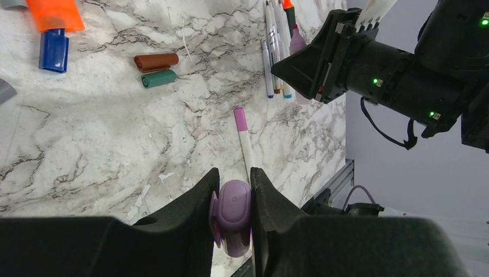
Estimate the camera's range to the orange cap at (55, 12).
1) 16 cm
2) 8 cm
Answer: 1
Roughly how long would you say the blue cap at (55, 42) is (centimeters)? Roughly is fine.
Answer: 3 cm.
How far is the green cap at (160, 78) from me, looking through this camera?
1) 10 cm
2) 5 cm
3) 2 cm
4) 23 cm
Answer: 4
Could you work out the distance between the lilac cap at (241, 125) and the green cap at (160, 78)?
1) 28 cm
2) 13 cm
Answer: 2
